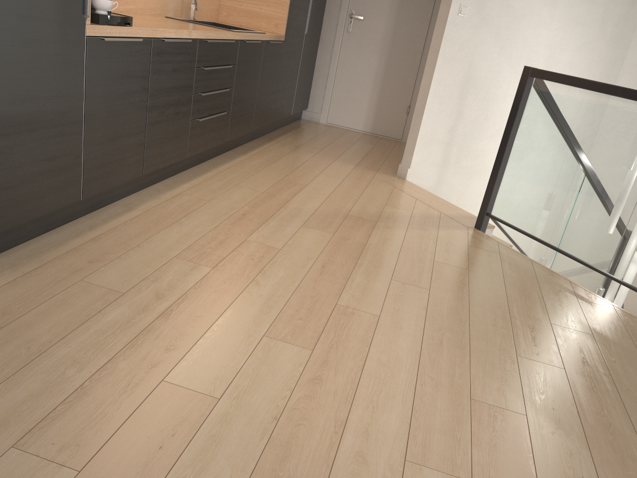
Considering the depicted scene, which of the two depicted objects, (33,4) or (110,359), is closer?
(110,359)

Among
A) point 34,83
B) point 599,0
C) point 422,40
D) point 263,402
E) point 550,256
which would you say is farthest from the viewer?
point 422,40

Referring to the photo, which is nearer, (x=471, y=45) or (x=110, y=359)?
(x=110, y=359)

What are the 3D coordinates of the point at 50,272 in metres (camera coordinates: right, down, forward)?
(-0.99, 0.13, 2.04)

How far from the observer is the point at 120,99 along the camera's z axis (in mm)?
2524

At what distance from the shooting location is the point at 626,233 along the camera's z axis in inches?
107

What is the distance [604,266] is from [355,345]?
1.60 m

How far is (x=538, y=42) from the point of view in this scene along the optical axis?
4423 mm

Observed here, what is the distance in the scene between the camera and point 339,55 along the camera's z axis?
5.68 metres

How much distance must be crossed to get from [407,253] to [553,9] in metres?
2.78

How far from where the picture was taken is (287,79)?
16.2ft

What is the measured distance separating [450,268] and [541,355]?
2.46 ft

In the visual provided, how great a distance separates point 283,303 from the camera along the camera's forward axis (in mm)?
2151

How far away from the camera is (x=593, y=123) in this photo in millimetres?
2836

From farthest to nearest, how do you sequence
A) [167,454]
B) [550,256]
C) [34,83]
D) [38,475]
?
[550,256] → [34,83] → [167,454] → [38,475]

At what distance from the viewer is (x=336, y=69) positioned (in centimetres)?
574

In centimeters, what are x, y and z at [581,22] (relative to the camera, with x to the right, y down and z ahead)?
(219, -180, 459)

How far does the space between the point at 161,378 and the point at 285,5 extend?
3672mm

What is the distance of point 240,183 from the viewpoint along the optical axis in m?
3.45

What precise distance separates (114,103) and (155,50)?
40 centimetres

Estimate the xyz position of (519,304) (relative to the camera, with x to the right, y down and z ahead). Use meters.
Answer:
(0.93, 0.30, 2.55)

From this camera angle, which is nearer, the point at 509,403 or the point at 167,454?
the point at 167,454

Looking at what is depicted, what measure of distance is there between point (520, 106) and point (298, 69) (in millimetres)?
2581
